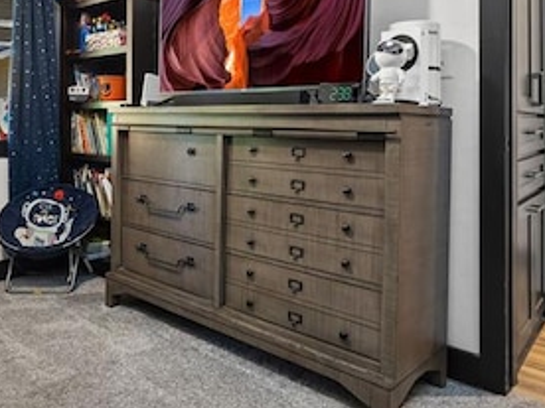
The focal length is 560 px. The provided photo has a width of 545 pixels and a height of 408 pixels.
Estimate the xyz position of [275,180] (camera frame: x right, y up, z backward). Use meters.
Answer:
(0.01, 0.10, -2.15)

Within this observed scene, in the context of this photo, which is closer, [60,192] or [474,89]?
[474,89]

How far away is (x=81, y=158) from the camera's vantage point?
3.56 metres

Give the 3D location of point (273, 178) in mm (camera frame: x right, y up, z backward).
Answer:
(-1, 107, -2155)

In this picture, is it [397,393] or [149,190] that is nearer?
[397,393]

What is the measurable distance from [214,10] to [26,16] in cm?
139

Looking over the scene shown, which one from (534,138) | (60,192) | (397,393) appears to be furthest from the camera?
(60,192)

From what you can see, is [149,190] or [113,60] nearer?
[149,190]

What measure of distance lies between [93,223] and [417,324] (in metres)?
1.97

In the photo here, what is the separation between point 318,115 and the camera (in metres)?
1.95

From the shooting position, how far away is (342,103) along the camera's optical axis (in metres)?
2.00

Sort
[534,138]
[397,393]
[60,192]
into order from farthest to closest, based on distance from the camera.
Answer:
[60,192] > [534,138] > [397,393]

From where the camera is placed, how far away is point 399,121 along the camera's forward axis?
70.1 inches

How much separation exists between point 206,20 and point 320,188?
1.08 metres

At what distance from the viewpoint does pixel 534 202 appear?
8.47 feet

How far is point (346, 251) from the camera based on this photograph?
198cm

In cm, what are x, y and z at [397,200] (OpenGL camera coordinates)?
(39, 2, -182)

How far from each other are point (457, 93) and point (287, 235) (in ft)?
2.77

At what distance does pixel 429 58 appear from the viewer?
203 centimetres

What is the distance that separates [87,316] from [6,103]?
1.43 meters

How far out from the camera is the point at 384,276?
188 cm

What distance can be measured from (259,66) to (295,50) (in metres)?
0.20

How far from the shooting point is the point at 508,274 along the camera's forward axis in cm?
217
